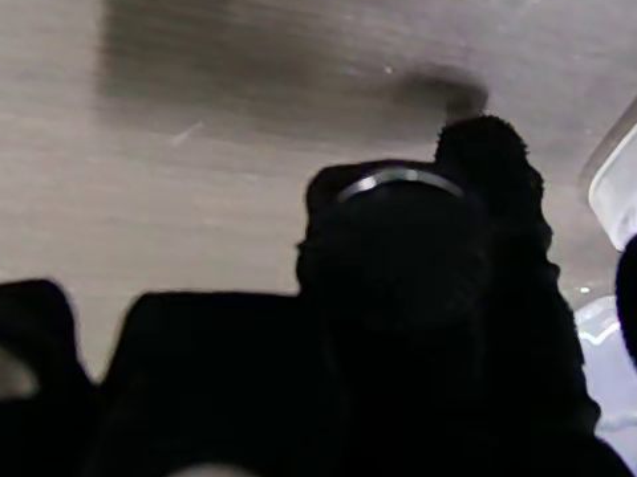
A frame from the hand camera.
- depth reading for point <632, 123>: 15.1 centimeters
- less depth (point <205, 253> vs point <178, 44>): point <178, 44>
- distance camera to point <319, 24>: 11.7 centimeters
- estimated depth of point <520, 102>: 14.0 centimeters
